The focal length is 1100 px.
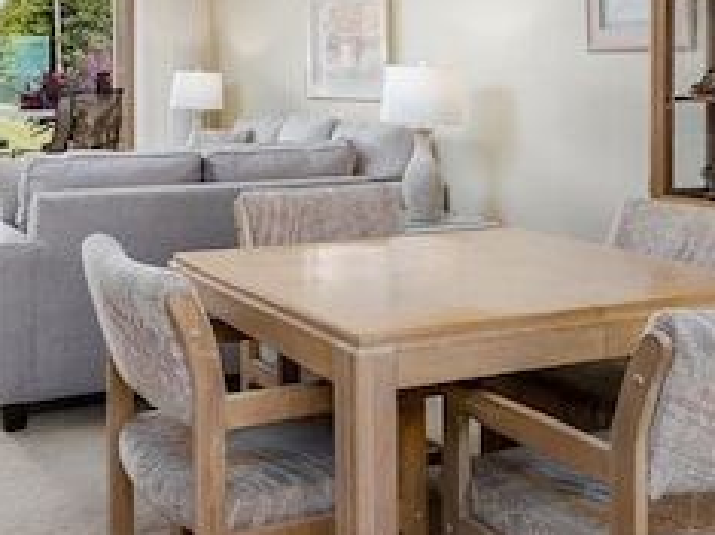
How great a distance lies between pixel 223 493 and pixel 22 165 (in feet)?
7.93

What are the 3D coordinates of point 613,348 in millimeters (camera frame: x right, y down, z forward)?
(450, 141, 2045)

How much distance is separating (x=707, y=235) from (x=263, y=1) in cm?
533

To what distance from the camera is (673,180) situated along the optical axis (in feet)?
12.6

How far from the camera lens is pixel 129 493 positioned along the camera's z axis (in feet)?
7.82

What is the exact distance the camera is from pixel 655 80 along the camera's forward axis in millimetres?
3838

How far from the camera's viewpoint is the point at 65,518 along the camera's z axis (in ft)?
9.61

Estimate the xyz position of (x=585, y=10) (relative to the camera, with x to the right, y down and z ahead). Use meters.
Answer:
(0.96, -1.10, 4.77)

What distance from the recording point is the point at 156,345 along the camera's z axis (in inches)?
74.8

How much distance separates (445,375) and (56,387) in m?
2.15

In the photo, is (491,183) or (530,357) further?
(491,183)

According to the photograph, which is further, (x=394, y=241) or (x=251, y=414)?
(x=394, y=241)

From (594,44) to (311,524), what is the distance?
3237 mm

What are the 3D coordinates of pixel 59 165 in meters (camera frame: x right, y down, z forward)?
(-1.08, -0.37, 3.86)

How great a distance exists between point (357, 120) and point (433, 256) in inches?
152

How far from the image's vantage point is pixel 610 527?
1.74m

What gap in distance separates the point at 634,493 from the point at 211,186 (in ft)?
8.14

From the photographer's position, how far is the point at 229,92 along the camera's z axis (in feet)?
26.4

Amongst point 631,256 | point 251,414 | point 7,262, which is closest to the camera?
point 251,414

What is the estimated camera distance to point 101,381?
147 inches

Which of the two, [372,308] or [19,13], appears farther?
[19,13]

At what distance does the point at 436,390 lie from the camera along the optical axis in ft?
7.87

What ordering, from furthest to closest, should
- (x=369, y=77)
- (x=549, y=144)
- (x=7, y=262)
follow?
(x=369, y=77) → (x=549, y=144) → (x=7, y=262)
